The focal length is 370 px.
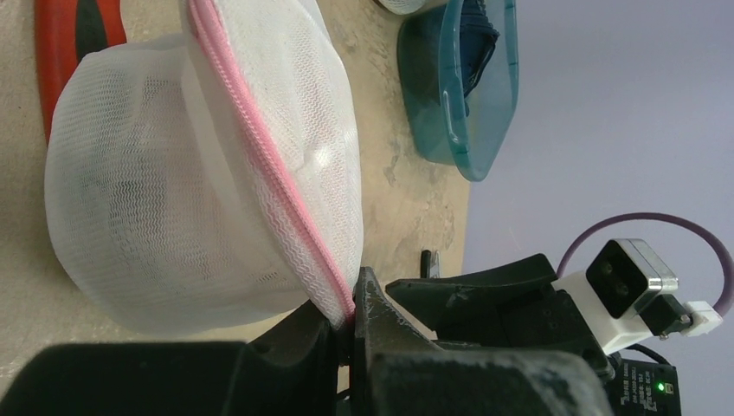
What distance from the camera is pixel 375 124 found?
0.42 meters

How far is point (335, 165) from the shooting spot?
0.11 meters

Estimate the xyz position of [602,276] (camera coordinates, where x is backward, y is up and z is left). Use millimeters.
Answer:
(-253, -45, -158)

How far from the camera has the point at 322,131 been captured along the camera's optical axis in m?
0.11

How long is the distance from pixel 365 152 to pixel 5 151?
29.3cm

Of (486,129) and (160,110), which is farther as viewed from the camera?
(486,129)

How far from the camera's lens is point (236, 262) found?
12.1 centimetres

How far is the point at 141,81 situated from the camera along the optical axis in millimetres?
127

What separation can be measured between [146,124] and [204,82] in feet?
0.18

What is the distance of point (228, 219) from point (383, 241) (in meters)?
0.35

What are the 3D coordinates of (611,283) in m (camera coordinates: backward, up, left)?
(-0.246, -0.048, -0.160)

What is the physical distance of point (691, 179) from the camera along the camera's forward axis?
0.62 m

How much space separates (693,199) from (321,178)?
75.5 centimetres

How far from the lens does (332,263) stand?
0.314 feet

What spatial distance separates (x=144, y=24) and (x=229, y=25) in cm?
16.0

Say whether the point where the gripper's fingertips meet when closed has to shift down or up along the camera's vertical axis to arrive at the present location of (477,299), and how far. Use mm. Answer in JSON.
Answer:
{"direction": "down", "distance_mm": 36}

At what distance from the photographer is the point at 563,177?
28.23 inches

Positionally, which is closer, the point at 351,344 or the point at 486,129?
the point at 351,344

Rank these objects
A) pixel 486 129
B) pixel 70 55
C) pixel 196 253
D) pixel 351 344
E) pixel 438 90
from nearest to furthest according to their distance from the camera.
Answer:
1. pixel 351 344
2. pixel 196 253
3. pixel 70 55
4. pixel 438 90
5. pixel 486 129

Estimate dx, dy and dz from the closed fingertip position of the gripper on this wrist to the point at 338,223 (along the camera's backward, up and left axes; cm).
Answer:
(4.0, 2.2, 0.2)

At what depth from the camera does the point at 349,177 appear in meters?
0.12

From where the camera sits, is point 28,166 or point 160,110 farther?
point 28,166

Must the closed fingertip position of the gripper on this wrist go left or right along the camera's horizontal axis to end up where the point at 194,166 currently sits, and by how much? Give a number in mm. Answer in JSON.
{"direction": "left", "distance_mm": 50}

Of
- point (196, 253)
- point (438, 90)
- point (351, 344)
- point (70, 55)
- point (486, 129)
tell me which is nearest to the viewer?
point (351, 344)

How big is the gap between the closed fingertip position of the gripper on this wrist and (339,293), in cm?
5.1

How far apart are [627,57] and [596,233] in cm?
33.5

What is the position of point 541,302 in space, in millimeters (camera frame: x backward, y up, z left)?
(-258, -63, -118)
